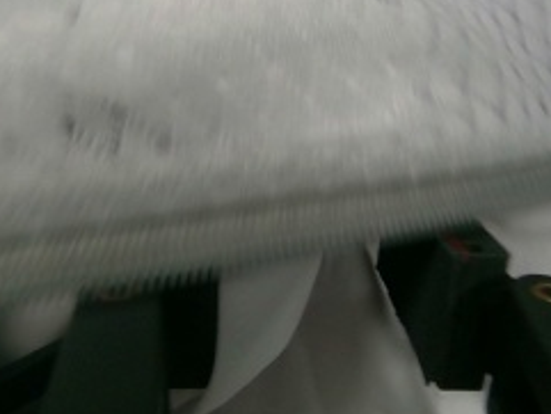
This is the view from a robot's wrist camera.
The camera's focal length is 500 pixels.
Which sits further from the lens, the surface at (92, 367) or the bag at (232, 223)? -> Comparing the bag at (232, 223) with the surface at (92, 367), the object at greater depth is the bag at (232, 223).
Taking depth into account, what's the distance between the surface at (60, 250) and the bag at (232, 223)? -> The direct distance between the surface at (60, 250) and the bag at (232, 223) works out to 28 millimetres.
From this vantage point, how far off is the surface at (508, 303)? -> The estimated depth of the surface at (508, 303) from the camera is 68 millimetres.
Give the depth of the surface at (60, 250) relative to the camera. -> The photo places the surface at (60, 250) at a depth of 77 millimetres.
